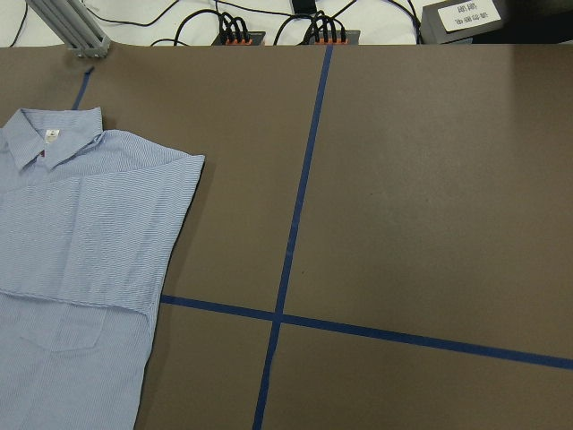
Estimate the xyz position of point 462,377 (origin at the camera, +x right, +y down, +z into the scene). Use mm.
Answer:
(179, 168, 424)

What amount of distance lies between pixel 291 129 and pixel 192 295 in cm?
25.7

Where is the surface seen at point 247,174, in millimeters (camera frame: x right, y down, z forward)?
(-55, -54, 563)

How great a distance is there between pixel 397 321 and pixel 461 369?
0.078 meters

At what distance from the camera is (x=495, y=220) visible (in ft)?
1.556

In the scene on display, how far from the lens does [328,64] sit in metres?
0.600

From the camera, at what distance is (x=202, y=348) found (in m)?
0.489

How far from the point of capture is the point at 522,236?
0.462m

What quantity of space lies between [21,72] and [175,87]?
0.313m

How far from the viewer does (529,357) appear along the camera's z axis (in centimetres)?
41.8

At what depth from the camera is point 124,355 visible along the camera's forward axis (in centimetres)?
50.3

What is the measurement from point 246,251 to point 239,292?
0.052 metres

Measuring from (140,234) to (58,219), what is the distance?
137 mm

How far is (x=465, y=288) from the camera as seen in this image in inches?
17.89

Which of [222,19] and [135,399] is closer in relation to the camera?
[135,399]

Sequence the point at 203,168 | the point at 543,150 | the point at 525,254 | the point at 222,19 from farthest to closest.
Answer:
1. the point at 222,19
2. the point at 203,168
3. the point at 543,150
4. the point at 525,254

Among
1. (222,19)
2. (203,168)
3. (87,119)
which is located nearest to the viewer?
(203,168)

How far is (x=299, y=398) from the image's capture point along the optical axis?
0.448 m

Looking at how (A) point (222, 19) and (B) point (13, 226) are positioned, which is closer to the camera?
(B) point (13, 226)

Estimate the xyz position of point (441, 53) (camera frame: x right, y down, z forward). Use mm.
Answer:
(212, -220, 568)

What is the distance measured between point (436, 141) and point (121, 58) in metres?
0.521

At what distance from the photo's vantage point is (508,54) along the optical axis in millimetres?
547
